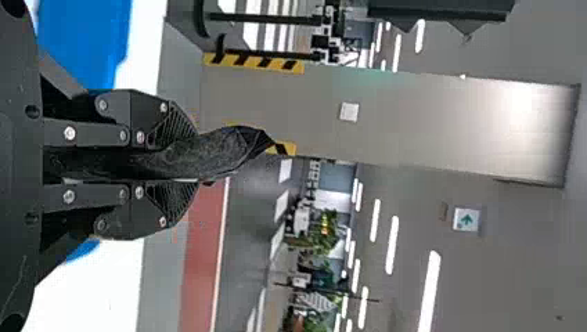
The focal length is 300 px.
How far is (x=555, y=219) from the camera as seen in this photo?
2.099 m

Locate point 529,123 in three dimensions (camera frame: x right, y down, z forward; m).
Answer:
(1.650, -0.288, 2.077)

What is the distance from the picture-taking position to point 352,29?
34.132 ft

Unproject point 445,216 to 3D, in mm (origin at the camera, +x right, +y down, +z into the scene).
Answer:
(2008, 688, 3961)

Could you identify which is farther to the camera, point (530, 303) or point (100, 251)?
point (530, 303)

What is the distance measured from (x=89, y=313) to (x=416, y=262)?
5219mm

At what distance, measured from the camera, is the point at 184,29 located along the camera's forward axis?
2048 millimetres

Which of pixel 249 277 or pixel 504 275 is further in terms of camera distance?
pixel 249 277

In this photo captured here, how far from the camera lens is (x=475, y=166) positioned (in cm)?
212.5

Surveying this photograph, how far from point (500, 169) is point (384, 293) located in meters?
5.473

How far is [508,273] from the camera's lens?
253.2 cm

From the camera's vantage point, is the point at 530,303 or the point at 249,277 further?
the point at 249,277

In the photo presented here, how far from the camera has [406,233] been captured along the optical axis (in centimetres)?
567.9

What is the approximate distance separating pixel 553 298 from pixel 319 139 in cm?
195.4

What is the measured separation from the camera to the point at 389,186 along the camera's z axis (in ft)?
24.903

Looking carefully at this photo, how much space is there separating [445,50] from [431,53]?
76.5 cm

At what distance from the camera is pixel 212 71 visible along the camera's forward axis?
7.685ft
